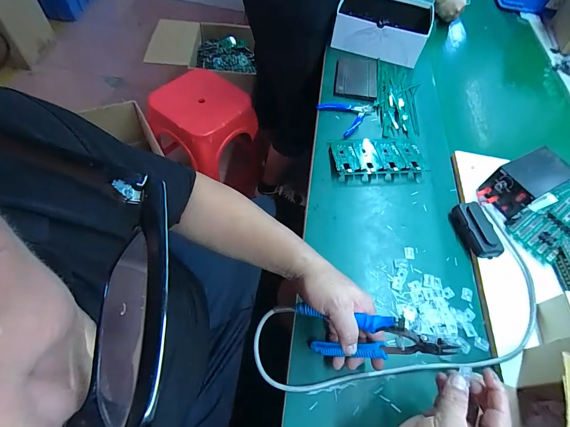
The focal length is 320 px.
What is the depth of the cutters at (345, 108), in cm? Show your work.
Opposite edges: (316, 108), (373, 108)
True size across the view ≈ 13.2 cm
Size in the image = 373 − 316 = 57 px
Distance from the camera = focal length × true size ÷ size in the image = 320 × 13.2 ÷ 57 = 74.1 cm
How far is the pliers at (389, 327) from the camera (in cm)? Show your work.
Opposite edges: (294, 308), (459, 349)
True size across the view ≈ 21.5 cm
Size in the image = √((459 − 294)² + (349 − 308)²) = 170 px
Distance from the camera = focal length × true size ÷ size in the image = 320 × 21.5 ÷ 170 = 40.5 cm
